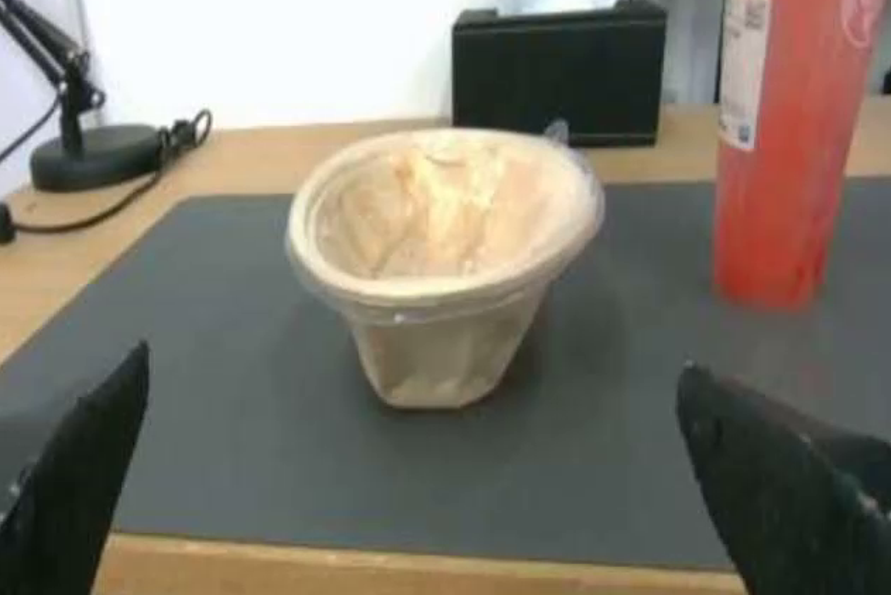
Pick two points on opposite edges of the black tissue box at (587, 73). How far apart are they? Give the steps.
True span ≈ 19.1 cm
Opposite edges: (452, 73), (661, 73)
Span in pixels = 661 − 452 = 209 px
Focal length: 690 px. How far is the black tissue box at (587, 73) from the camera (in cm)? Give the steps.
Distance = focal length × true span ÷ span in pixels = 690 × 19.1 ÷ 209 = 63.1 cm
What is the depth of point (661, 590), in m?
0.235
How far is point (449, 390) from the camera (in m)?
0.310
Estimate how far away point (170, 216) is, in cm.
58.0
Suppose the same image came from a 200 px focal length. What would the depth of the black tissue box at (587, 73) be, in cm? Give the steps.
Distance = focal length × true span ÷ span in pixels = 200 × 19.1 ÷ 209 = 18.3 cm
